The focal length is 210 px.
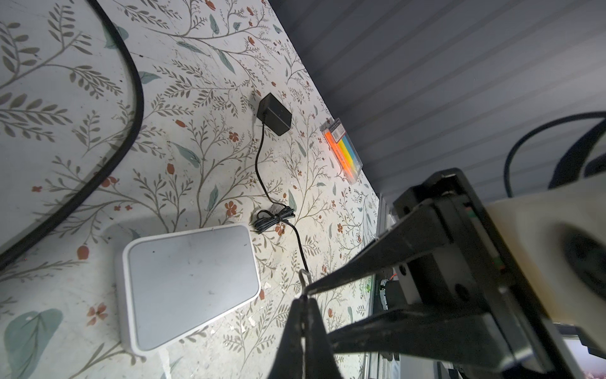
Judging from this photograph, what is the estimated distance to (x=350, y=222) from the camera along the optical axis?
0.453 metres

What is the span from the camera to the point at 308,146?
1.360ft

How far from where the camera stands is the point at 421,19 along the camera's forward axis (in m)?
0.437

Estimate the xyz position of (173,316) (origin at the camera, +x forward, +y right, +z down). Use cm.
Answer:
(14.8, -9.0, 8.3)

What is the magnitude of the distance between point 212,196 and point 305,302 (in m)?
0.169

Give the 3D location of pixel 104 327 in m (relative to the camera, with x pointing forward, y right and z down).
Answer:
(0.137, -0.128, 0.083)

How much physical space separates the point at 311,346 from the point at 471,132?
0.622 metres

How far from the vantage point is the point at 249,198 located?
260mm

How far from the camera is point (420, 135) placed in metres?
0.552

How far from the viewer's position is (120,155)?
0.540ft

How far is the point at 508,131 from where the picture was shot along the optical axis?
48.4 centimetres

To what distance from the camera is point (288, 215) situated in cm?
30.2

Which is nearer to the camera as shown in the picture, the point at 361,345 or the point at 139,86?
the point at 361,345

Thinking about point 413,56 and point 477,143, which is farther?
point 477,143

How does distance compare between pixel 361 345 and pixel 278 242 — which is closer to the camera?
pixel 361 345

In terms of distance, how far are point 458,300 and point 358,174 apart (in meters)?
0.428

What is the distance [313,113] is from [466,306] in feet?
1.418

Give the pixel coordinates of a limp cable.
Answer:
(257, 167)
